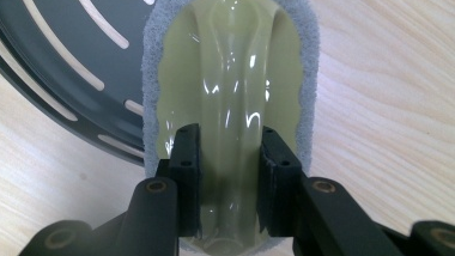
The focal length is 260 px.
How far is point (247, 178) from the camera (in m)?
0.088
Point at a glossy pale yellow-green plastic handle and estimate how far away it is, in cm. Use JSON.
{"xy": [231, 73], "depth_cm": 8.4}
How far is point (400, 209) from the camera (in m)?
0.236
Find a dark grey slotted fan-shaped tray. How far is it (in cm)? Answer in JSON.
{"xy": [107, 123], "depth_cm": 22.4}
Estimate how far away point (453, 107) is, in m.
0.217
